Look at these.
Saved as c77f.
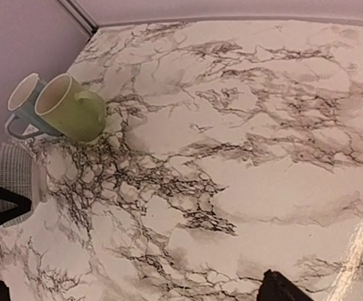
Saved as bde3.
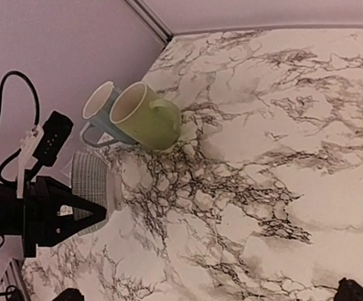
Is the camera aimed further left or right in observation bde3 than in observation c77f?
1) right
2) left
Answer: 2
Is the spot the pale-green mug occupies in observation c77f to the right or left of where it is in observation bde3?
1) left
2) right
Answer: 1
